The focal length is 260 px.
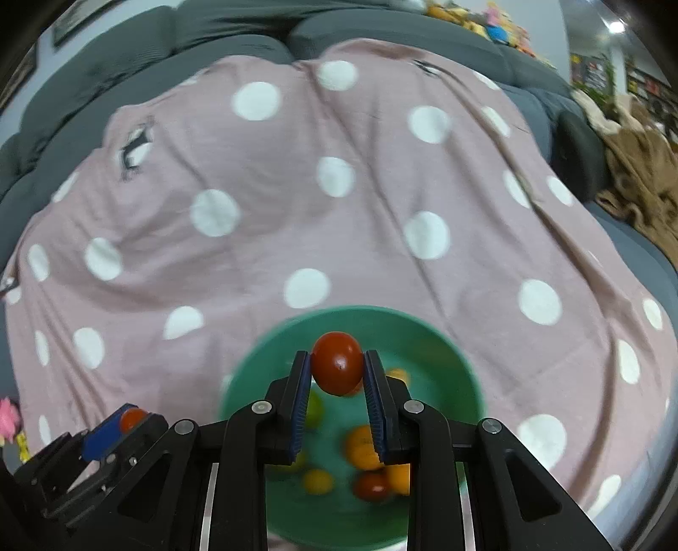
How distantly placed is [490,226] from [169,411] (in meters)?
0.512

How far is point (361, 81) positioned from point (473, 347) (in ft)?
1.411

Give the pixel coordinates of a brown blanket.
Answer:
[640, 178]

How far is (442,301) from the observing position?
1.089 feet

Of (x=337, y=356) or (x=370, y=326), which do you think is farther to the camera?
(x=370, y=326)

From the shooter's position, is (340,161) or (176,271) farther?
(340,161)

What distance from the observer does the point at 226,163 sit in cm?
30.3

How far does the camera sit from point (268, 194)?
351mm

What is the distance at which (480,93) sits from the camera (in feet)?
1.162

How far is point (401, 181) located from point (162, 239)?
0.363 metres

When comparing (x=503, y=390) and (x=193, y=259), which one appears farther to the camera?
(x=193, y=259)

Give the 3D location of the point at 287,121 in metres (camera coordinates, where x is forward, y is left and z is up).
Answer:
(0.315, 0.073, 0.245)

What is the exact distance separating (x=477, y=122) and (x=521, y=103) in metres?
0.323

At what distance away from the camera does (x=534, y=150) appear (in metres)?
0.367

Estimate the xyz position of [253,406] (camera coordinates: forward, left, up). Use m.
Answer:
(0.077, 0.028, -0.038)

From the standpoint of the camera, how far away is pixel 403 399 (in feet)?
0.276

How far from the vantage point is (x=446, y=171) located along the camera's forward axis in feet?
1.115

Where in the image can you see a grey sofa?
(237,46)

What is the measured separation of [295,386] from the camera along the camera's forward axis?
3.55 inches

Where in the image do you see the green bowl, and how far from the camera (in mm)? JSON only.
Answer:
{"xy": [445, 364], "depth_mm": 203}
